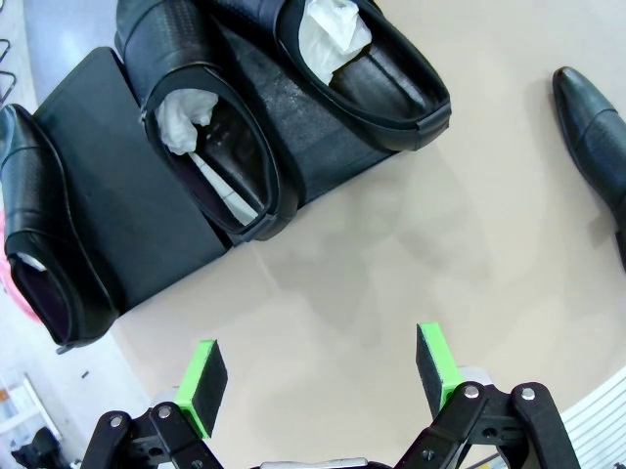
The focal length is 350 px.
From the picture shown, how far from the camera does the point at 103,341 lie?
148.8 centimetres

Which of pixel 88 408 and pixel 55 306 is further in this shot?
pixel 88 408

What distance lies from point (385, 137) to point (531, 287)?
0.253 meters

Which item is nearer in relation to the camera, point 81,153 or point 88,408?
point 81,153

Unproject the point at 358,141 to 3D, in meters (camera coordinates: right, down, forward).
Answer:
(0.036, -0.084, 0.293)

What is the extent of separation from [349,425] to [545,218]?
0.327 m

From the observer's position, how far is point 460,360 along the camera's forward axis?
35.8 cm

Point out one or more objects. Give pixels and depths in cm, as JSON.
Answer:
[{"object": "stand", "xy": [126, 211], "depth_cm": 31.8}]

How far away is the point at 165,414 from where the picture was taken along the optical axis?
3.52 inches

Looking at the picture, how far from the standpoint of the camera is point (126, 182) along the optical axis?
0.309 meters

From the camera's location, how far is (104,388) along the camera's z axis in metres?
1.516

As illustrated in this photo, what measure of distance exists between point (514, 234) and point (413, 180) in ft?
0.415

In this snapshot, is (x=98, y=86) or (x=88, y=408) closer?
(x=98, y=86)

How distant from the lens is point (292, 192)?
257 millimetres

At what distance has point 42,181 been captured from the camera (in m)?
0.273

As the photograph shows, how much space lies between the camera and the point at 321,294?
37.7 centimetres

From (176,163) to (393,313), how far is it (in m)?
0.259

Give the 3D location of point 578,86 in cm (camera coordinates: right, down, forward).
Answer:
(27.8, -16.3, 27.6)
